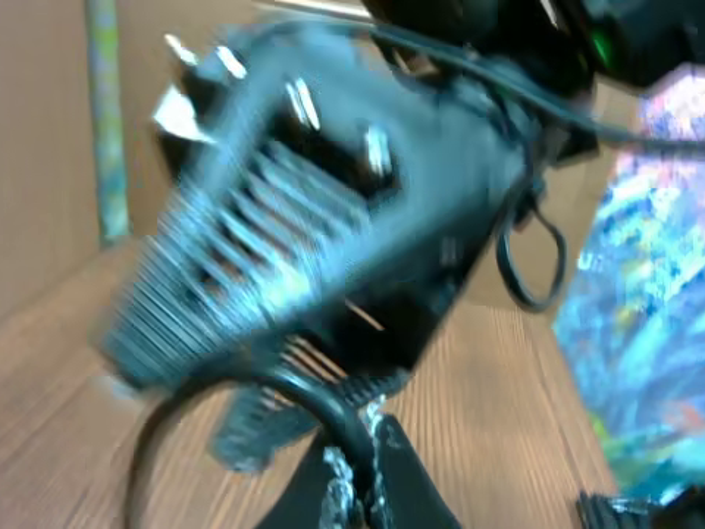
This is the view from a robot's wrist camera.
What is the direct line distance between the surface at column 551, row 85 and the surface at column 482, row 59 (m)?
0.028 metres

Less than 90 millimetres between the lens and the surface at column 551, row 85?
no

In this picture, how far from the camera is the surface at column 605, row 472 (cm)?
54.6 centimetres

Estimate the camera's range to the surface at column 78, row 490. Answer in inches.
17.6 inches

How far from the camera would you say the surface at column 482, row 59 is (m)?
0.184 metres

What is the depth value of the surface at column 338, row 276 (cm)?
9.3 centimetres

